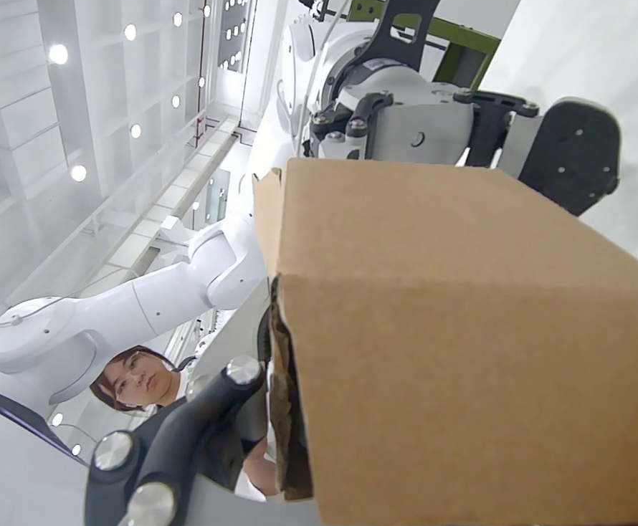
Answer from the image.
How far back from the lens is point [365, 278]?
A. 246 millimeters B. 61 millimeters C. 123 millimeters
B
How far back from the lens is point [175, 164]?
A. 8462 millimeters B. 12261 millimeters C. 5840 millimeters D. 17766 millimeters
C
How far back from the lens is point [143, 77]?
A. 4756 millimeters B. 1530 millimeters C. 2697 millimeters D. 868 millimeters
A
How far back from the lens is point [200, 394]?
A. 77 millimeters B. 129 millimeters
A
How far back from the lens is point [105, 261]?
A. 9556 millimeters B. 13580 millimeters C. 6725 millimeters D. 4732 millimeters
D
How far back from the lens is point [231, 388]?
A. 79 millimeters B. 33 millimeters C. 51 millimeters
A
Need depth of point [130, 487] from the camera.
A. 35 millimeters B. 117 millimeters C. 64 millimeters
C
